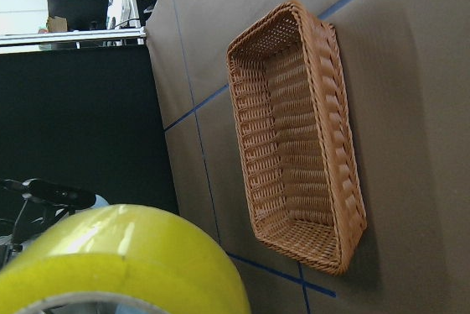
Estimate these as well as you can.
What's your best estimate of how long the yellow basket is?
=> Around 34.3 cm
